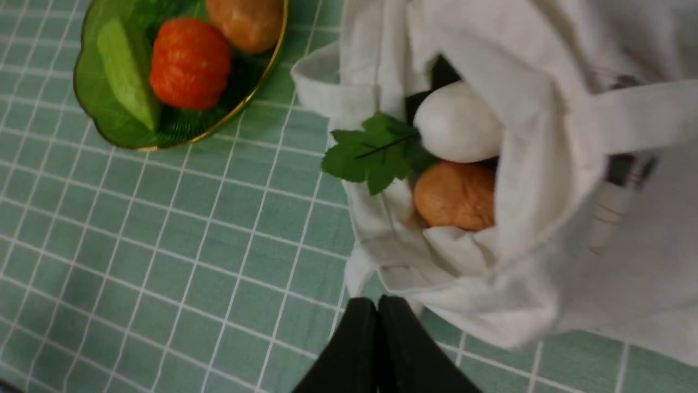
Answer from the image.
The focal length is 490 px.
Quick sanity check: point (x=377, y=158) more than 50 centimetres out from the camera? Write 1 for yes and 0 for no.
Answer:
0
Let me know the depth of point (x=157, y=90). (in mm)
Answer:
449 millimetres
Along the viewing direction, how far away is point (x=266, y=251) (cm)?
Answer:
42.2 centimetres
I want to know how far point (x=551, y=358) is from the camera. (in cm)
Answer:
32.6 centimetres
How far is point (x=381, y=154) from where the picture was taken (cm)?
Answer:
30.7 centimetres
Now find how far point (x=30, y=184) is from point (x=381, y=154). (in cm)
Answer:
44.8 centimetres
